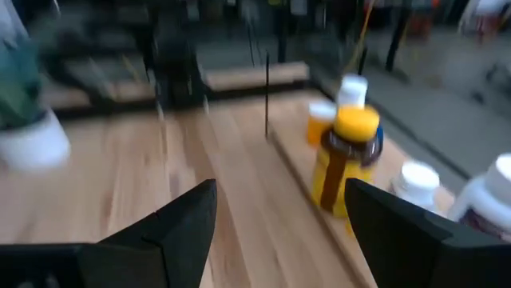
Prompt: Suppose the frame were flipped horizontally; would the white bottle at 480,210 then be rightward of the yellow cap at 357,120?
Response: No.

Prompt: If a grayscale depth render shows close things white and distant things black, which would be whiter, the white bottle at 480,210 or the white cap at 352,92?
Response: The white bottle.

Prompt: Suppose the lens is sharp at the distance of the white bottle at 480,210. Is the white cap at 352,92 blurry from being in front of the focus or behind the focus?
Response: Behind the focus.

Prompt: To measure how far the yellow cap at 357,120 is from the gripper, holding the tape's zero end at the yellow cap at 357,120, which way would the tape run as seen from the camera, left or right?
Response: Left.

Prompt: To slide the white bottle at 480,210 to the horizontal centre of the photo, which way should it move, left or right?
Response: Left.

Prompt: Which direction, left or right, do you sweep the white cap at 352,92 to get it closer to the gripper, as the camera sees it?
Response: Left.

